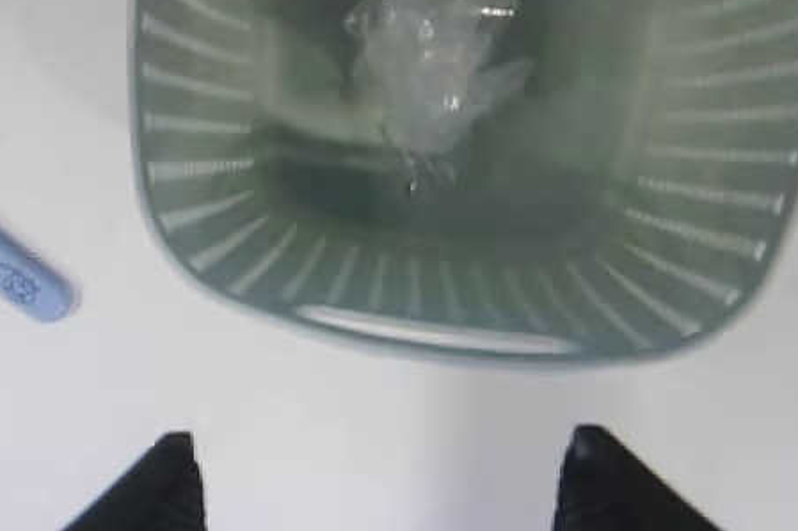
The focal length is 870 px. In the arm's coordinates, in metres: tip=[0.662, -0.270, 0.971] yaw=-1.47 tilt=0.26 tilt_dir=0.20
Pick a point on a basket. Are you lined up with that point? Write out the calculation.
Basket: at (347, 313)
Going straight down, the gripper lands at: (379, 294)
Offset right in the picture ~ -0.008 m
Offset up in the picture ~ -0.002 m
Picture right, in the arm's axes = (cos(yaw), sin(yaw)) = (cos(-1.47), sin(-1.47)) = (0.101, -0.995)
Picture up, in the arm's axes = (-sin(yaw), cos(yaw)) = (0.995, 0.101)
Move = offset right * picture right + offset up * picture up = -0.008 * (0.101, -0.995) + (-0.002) * (0.995, 0.101) = (-0.003, 0.008) m
Target = tip + move = (0.662, -0.270) + (-0.003, 0.008) = (0.659, -0.262) m
Length of the move = sqrt((-0.003)**2 + 0.008**2) = 0.009 m
Lined up (within 0.02 m)? 0.009 < 0.02, so yes
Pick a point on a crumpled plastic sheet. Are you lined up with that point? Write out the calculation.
Crumpled plastic sheet: at (425, 47)
Going straight down, the gripper lands at: (379, 294)
Offset right in the picture ~ 0.014 m
Offset up in the picture ~ 0.069 m
Picture right, in the arm's axes = (cos(yaw), sin(yaw)) = (cos(-1.47), sin(-1.47)) = (0.101, -0.995)
Picture up, in the arm's axes = (-sin(yaw), cos(yaw)) = (0.995, 0.101)
Move = offset right * picture right + offset up * picture up = 0.014 * (0.101, -0.995) + 0.069 * (0.995, 0.101) = (0.070, -0.007) m
Target = tip + move = (0.662, -0.270) + (0.070, -0.007) = (0.732, -0.277) m
Length of the move = sqrt(0.070**2 + (-0.007)**2) = 0.070 m
Lined up (within 0.02 m)? 0.070 >= 0.02, so no
